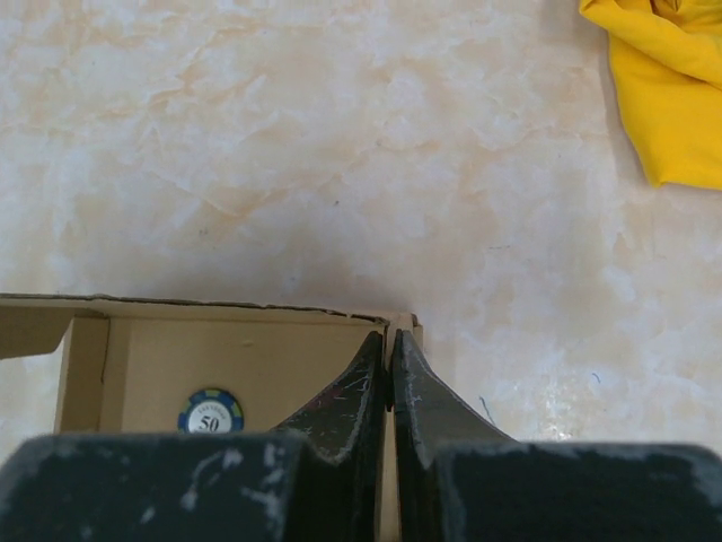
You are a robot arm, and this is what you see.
Of point x=352, y=385 and point x=184, y=189, the one sitting further away is point x=184, y=189.
Of point x=241, y=90 and point x=705, y=53, the one sitting further away is point x=241, y=90.
Of point x=485, y=334 and point x=714, y=471, the one sitting further away is point x=485, y=334.
Measured from the camera, point x=449, y=198 is 11.8 in away.
Measured point to point, point x=449, y=198 and point x=714, y=471 are 10.9 in apart.
The estimated distance from point x=705, y=53 to point x=184, y=189 is 12.5 in.
